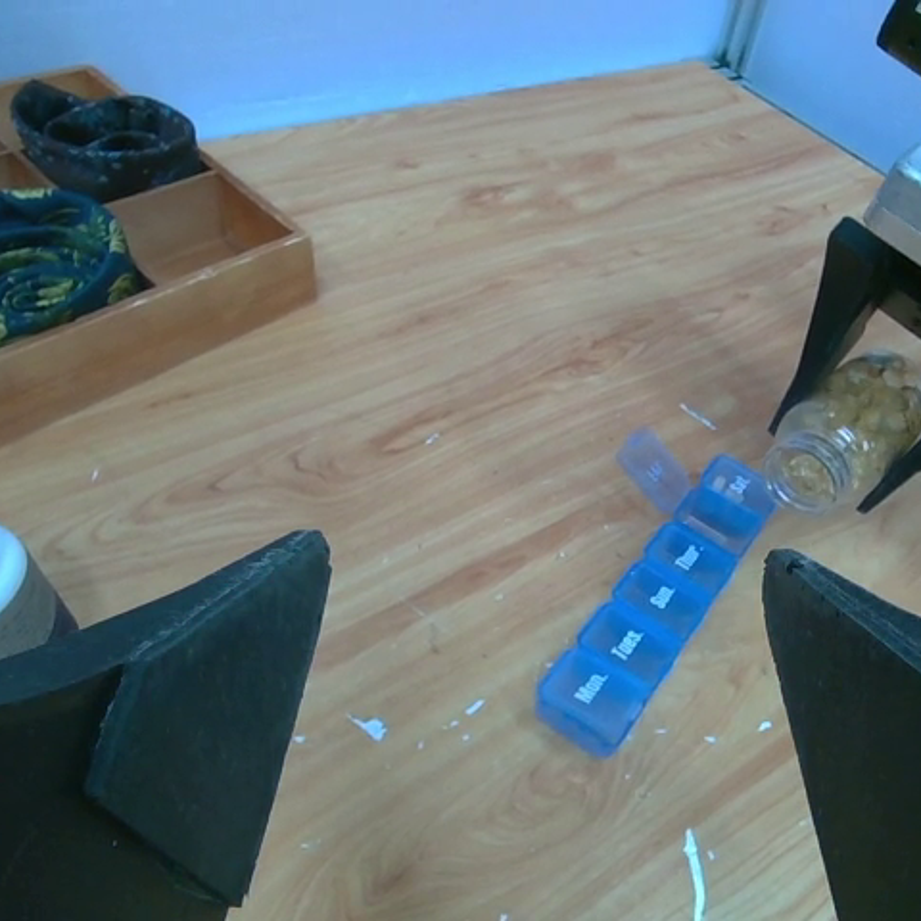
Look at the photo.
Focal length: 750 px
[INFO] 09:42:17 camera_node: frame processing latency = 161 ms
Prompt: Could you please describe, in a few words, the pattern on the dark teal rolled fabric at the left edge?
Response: Yellowish leaf-like shapes

Prompt: Could you tell me how long the vial seen at <849, 426> is in the real world (cm)? Reply in plain English.
Response: Approximately 9.0 cm.

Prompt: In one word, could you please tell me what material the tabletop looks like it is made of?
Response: Wood

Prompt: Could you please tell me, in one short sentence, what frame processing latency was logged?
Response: The logged frame processing latency was 161 ms.

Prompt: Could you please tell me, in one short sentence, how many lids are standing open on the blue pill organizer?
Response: One lid is standing open.

Prompt: is the vial seen at <849, 426> thinner than 3 cm across
Response: no

